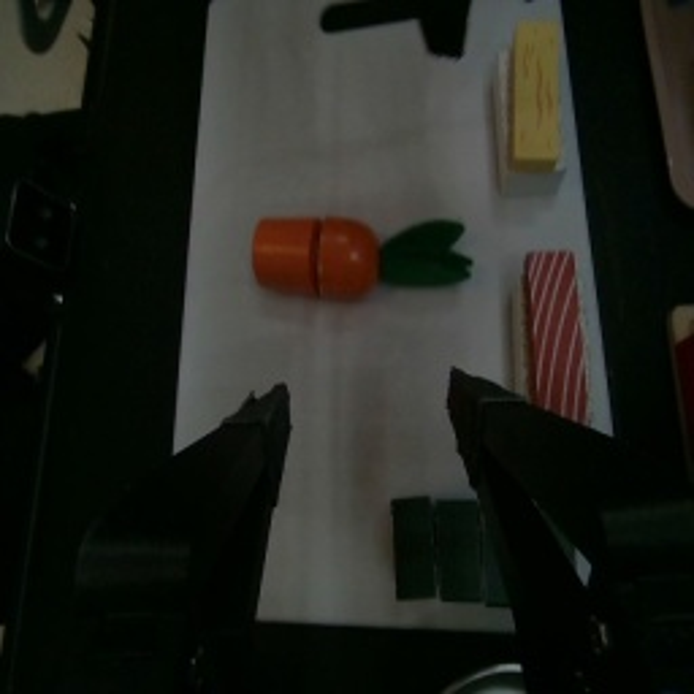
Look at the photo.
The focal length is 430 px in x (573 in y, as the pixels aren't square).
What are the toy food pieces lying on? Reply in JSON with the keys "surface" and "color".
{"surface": "flat rectangular board or sheet", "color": "white or pale grey"}

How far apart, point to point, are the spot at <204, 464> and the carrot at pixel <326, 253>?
0.187 m

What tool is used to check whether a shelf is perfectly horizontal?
A spirit level

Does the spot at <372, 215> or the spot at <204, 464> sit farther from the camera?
The spot at <372, 215>

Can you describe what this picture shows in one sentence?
A dark gripper reaches over a pale board holding toy food, including an orange carrot with green leaves, a yellow-topped piece, a red and white striped piece and some dark green blocks.

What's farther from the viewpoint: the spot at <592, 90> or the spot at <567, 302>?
The spot at <592, 90>

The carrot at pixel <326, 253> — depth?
0.268 m

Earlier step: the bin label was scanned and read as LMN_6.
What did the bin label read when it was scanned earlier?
The bin label read LMN_6.

